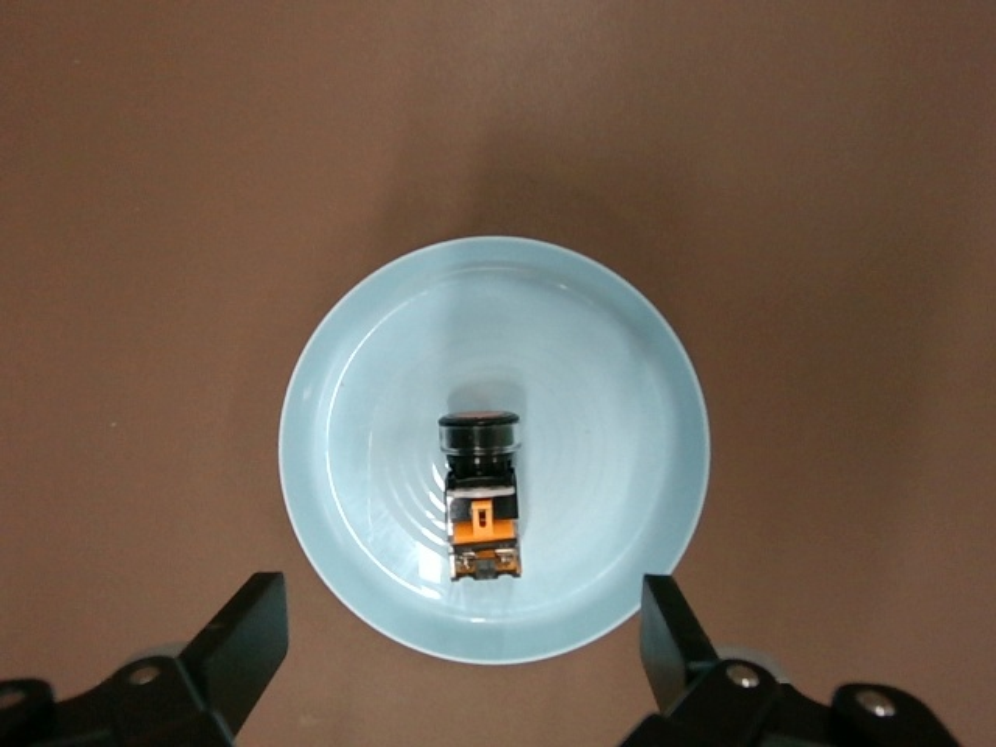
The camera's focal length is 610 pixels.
For a straight-on approach to the light blue plate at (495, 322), shift the end effector one centimetre right and eight centimetres up.
Projected onto the approach axis, the distance from the fingertips to the light blue plate comes to eleven centimetres.
